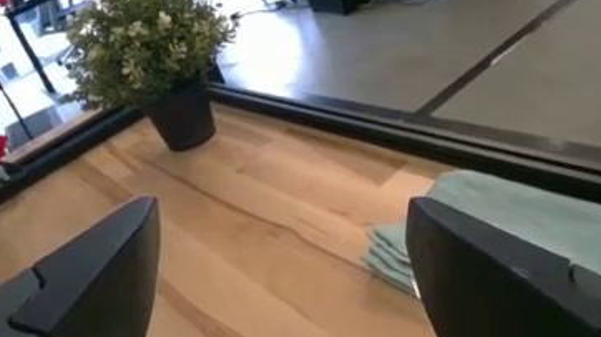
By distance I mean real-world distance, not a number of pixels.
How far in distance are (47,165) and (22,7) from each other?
2.662 m

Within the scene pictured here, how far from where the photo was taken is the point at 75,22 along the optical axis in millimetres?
551

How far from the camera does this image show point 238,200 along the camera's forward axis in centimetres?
51.5

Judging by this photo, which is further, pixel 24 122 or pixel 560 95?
pixel 24 122

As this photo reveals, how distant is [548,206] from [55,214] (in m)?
0.493

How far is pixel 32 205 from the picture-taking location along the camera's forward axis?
2.080 feet

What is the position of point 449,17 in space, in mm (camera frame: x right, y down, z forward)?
(719, -740, 2661)

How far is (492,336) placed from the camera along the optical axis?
8.4 cm

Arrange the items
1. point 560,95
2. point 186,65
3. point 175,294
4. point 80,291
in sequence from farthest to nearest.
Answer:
point 560,95 → point 186,65 → point 175,294 → point 80,291

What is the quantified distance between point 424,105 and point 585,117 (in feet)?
1.724

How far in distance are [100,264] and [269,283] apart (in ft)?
1.149

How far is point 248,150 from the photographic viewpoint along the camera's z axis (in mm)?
589

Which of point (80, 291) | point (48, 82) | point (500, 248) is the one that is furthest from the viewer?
point (48, 82)

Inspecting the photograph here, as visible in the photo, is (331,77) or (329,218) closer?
(329,218)

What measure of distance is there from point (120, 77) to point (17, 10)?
9.392ft

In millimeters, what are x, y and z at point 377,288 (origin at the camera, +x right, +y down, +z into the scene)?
(52, 81, 383)

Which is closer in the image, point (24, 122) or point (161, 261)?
point (161, 261)

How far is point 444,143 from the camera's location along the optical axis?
481 millimetres

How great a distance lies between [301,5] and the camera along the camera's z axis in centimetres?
347.3

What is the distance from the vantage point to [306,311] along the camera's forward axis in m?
0.382

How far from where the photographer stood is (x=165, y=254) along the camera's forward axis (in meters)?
0.477

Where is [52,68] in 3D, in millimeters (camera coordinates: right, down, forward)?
(-1633, -652, 3370)

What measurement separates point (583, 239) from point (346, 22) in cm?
279.2
